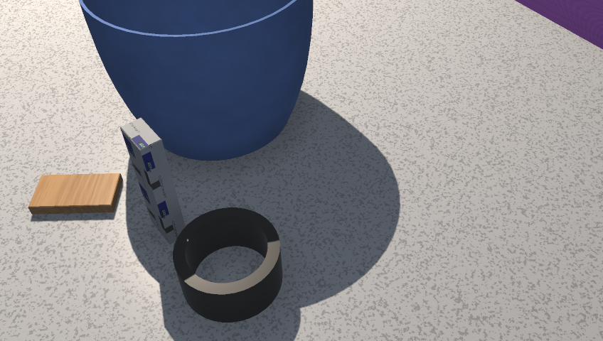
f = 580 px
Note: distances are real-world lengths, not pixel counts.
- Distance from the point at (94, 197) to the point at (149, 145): 6.4 in
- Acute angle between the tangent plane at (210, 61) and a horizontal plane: 88°
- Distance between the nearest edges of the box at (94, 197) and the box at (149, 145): 1.8 in
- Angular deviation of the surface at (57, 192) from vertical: 90°
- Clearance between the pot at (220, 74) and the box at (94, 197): 2.2 in
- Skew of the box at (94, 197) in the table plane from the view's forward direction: 89°
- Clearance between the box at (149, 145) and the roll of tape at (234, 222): 1.0 in
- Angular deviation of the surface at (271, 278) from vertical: 0°
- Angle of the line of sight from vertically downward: 44°
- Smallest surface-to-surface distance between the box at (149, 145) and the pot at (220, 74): 2.1 in
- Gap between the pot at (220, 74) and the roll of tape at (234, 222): 3.8 in
